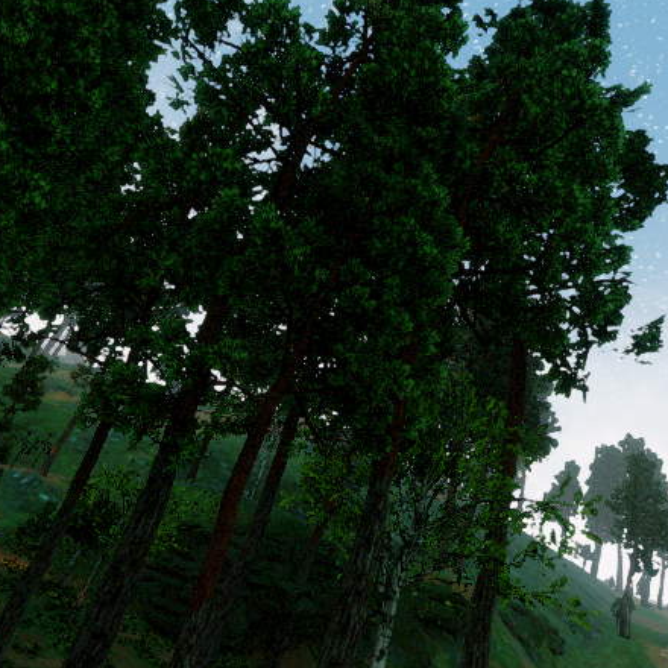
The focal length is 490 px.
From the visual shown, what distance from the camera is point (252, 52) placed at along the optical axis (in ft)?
50.9

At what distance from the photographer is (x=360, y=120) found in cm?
1832

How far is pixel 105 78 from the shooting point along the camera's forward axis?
13.6 meters

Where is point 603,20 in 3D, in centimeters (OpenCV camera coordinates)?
(1644, -1924, 2823)

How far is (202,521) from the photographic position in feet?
118

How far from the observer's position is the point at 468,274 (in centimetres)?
2189

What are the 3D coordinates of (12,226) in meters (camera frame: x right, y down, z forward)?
(-8.53, -2.89, 12.38)

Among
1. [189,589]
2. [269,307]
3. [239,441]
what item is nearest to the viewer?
[269,307]

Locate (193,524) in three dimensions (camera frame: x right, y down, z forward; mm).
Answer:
(-9592, 12657, 34308)

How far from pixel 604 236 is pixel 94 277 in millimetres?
33711

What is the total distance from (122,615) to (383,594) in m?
13.1

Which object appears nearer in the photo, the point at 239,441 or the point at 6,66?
the point at 6,66

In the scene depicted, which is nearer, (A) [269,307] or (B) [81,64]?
(B) [81,64]

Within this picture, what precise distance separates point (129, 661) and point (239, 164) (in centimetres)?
2230

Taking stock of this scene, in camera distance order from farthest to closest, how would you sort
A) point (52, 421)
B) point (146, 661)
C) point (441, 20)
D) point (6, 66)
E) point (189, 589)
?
point (52, 421), point (189, 589), point (146, 661), point (441, 20), point (6, 66)

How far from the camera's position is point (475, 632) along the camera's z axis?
2838 centimetres

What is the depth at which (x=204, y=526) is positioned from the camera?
35710mm

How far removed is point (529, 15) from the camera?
81.7 ft

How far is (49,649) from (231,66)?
76.8ft

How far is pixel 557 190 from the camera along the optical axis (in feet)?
71.9

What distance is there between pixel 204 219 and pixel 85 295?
8.77 m

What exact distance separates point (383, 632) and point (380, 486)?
810 centimetres

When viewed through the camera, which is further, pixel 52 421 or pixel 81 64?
pixel 52 421
